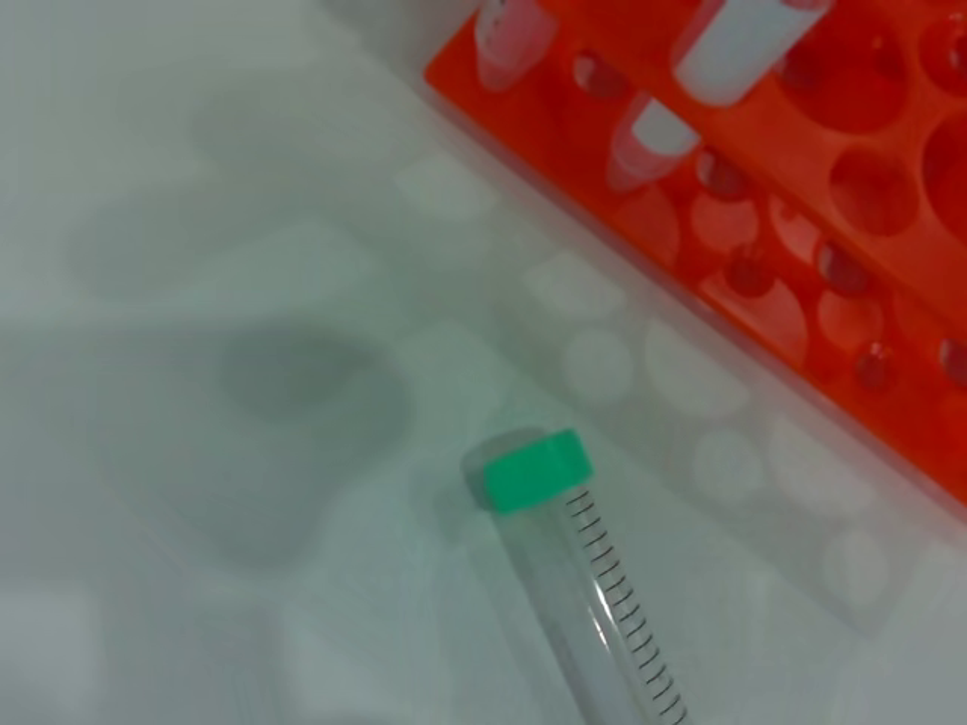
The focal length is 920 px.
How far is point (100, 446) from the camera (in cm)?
17.9
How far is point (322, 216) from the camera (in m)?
0.199
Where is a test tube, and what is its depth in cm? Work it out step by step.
Location: (515, 33)
Endpoints: (476, 46), (549, 46)
Span in the image = 549 - 476 = 73 px
Real span ≈ 1.5 cm
Depth = focal length * real span / span in the image = 920 * 1.5 / 73 = 18.9 cm
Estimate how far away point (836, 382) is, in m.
0.208
